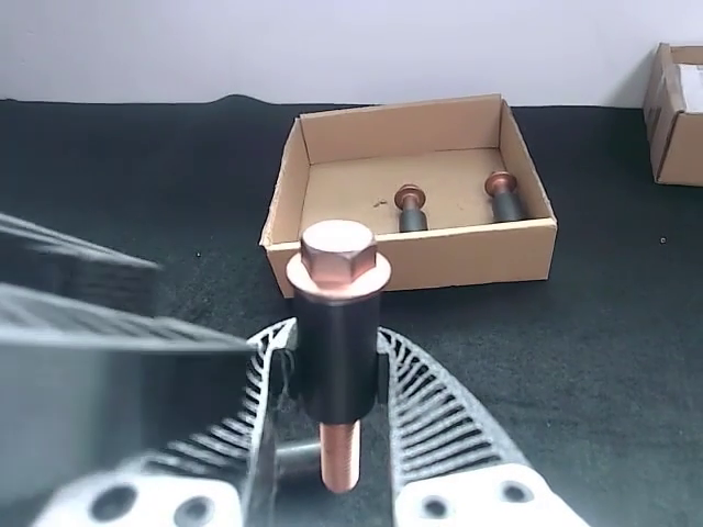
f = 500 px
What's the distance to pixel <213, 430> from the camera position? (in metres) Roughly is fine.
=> Approximately 0.09 metres
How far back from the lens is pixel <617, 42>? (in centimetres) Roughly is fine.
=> Approximately 39 centimetres
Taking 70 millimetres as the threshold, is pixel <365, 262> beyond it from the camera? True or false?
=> True
